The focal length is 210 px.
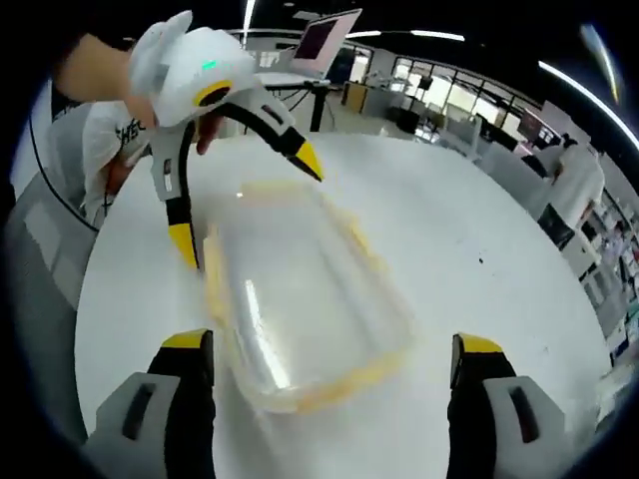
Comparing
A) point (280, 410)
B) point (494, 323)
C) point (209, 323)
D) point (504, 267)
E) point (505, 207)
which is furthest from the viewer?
point (505, 207)

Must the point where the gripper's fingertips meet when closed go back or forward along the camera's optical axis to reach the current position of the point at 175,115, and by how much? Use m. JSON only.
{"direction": "back", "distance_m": 0.038}

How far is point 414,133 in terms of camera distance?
3.86 m

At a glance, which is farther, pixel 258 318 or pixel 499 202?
pixel 499 202

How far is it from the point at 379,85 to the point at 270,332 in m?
5.55

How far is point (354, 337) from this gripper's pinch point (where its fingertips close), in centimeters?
5.9

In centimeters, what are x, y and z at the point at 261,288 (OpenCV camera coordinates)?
(-6.4, 4.4, 19.5)

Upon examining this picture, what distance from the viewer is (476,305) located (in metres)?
0.22

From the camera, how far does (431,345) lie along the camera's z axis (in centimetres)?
17.7

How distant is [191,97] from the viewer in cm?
8.5

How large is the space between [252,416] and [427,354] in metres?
0.17

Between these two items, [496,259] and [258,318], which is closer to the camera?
[258,318]

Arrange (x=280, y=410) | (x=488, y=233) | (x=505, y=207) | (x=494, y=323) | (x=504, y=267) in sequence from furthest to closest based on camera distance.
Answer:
(x=505, y=207)
(x=488, y=233)
(x=504, y=267)
(x=494, y=323)
(x=280, y=410)

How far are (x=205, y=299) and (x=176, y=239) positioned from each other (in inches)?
2.51

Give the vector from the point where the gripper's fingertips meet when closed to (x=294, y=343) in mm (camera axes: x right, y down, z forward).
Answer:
(-40, 30, 36)

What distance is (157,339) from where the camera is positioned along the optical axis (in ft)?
0.43

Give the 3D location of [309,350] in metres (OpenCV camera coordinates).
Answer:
(-0.016, 0.091, 0.162)

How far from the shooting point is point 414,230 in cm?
30.0

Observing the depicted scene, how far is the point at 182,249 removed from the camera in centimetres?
15.6

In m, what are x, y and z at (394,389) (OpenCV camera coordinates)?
(0.058, 0.127, 0.144)

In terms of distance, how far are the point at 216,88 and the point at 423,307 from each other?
26.6cm

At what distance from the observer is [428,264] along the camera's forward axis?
0.836 ft

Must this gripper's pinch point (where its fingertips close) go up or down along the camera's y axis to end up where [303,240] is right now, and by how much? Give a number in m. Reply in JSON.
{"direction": "up", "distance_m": 0.058}

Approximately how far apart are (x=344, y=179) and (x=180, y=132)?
0.29 meters

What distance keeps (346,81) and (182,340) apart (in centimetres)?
541.8

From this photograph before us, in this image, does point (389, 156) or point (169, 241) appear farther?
point (389, 156)

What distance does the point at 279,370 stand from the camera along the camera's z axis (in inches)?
5.72
